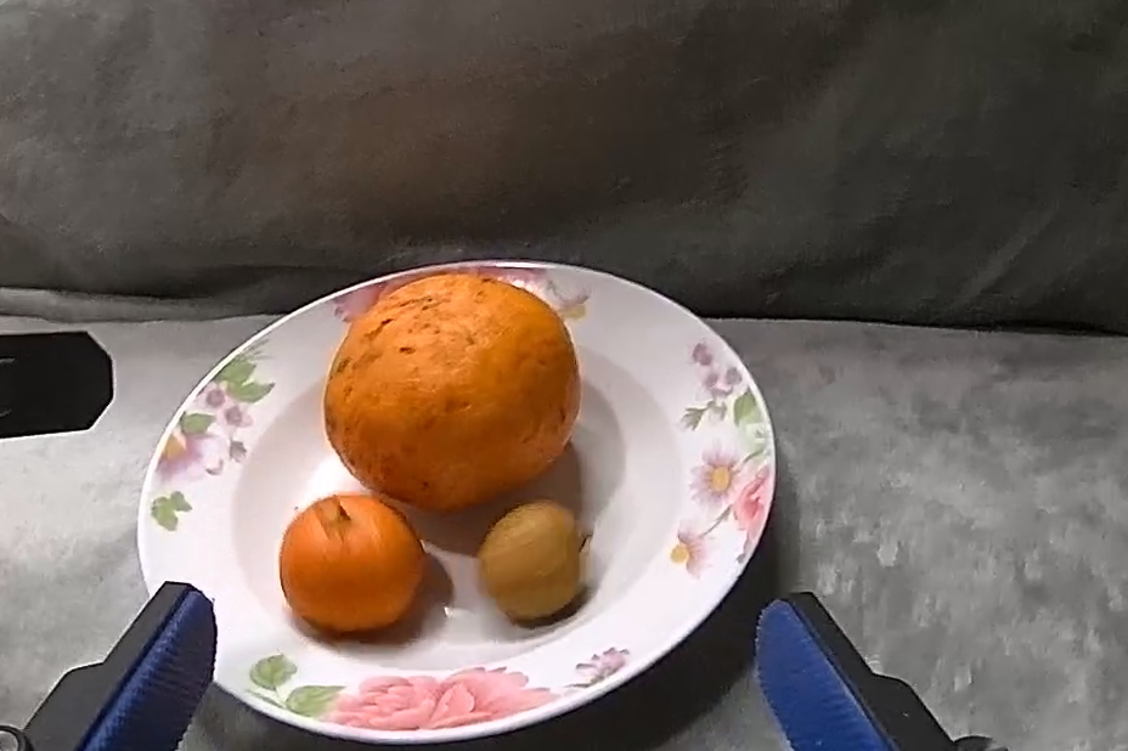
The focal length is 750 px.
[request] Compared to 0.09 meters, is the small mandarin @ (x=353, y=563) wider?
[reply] No.
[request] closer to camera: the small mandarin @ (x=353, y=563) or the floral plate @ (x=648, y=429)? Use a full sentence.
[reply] Comparing the small mandarin @ (x=353, y=563) with the floral plate @ (x=648, y=429), the nearer to the camera is the small mandarin.
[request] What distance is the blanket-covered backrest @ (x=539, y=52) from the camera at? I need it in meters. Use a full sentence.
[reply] The range from the camera to the blanket-covered backrest @ (x=539, y=52) is 0.229 meters.
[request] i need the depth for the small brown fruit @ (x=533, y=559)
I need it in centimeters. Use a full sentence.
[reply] Along the camera's viewing axis, the small brown fruit @ (x=533, y=559) is 17.6 centimeters out.
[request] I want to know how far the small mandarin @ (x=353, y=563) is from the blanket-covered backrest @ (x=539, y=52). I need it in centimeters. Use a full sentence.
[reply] The distance separating the small mandarin @ (x=353, y=563) and the blanket-covered backrest @ (x=539, y=52) is roughly 17.0 centimeters.
